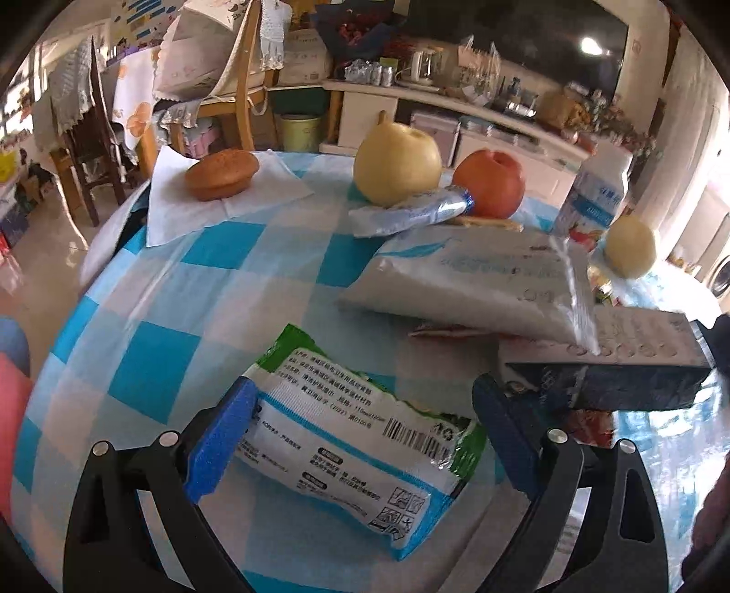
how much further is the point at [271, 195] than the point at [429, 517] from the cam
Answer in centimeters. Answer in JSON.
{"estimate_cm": 16.1}
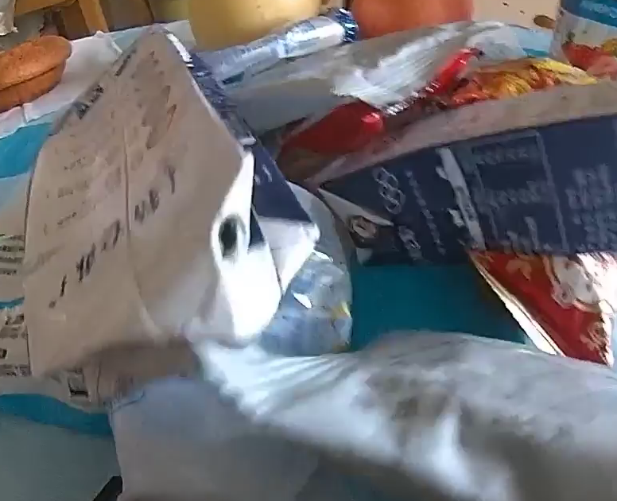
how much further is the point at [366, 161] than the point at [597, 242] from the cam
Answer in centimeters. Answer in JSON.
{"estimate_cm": 2.7}
